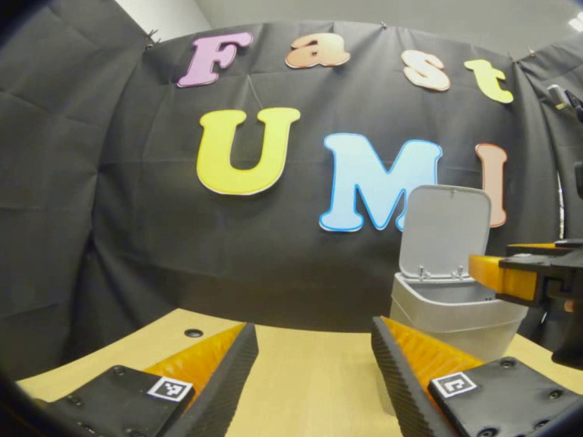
Q: Say which is more distant from the camera: the spot at pixel 126,90 or the spot at pixel 412,227. Tell me briefly.
A: It's the spot at pixel 126,90.
Q: Pick the farther one: the bin seen at 457,313 or the spot at pixel 276,349. Tell me briefly.
A: Looks like the spot at pixel 276,349.
Q: Estimate, in the real 3D scene, the distance from the spot at pixel 412,227 to the bin seen at 457,313. Tell me briefly.
A: The distance is about 23 centimeters.
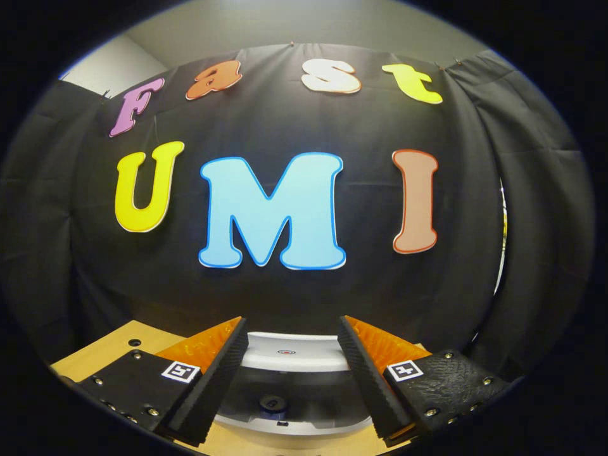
Q: Say which is more distant from the camera: the spot at pixel 254,194 or the spot at pixel 397,351. Tell me briefly.
A: It's the spot at pixel 254,194.
Q: Estimate, in the real 3D scene, the distance from the spot at pixel 399,128 to the spot at pixel 177,145. Tell me briefly.
A: The distance is about 63 centimeters.
